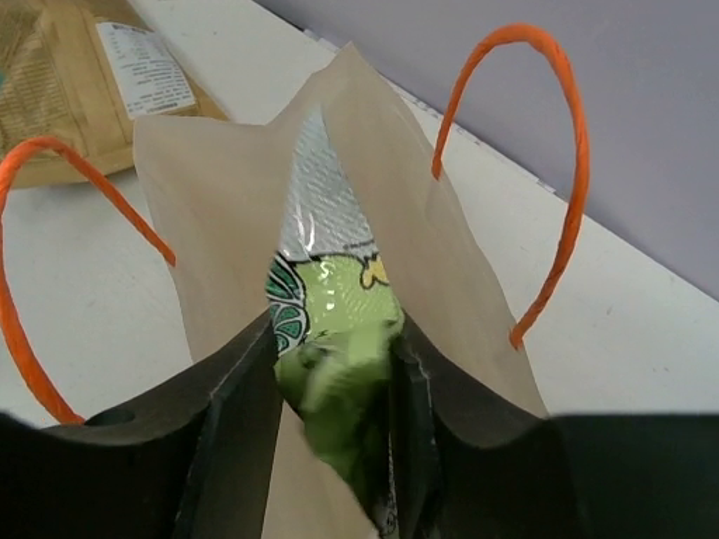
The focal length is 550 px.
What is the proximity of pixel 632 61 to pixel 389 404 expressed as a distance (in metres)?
0.35

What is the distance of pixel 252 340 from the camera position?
0.12 metres

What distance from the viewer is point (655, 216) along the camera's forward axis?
0.46 meters

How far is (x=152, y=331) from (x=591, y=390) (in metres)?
0.37

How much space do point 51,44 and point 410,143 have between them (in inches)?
15.31

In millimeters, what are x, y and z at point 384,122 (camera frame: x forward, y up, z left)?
(247, 66, -11)

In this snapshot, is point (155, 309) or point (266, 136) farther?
point (155, 309)

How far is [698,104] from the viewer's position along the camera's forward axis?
1.184ft

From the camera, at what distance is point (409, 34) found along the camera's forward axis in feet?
1.65

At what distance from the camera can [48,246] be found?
1.643ft

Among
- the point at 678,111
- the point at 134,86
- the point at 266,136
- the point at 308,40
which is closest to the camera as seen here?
the point at 266,136

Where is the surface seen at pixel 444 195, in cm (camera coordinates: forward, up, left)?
(22.4, 3.0, -3.4)

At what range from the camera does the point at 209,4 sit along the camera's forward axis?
612 millimetres

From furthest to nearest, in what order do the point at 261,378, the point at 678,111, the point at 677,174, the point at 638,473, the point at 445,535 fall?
the point at 677,174 → the point at 678,111 → the point at 261,378 → the point at 445,535 → the point at 638,473

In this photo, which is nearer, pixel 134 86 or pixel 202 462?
pixel 202 462

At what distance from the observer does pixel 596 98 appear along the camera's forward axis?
414 mm

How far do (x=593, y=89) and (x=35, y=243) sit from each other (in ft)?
1.63

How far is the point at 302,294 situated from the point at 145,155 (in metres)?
0.14

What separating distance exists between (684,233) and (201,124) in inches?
15.76

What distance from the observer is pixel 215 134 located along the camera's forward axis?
9.46 inches

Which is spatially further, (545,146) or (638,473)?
(545,146)

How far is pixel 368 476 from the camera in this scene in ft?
0.43

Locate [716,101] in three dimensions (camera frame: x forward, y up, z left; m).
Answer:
(0.350, 0.109, -0.232)
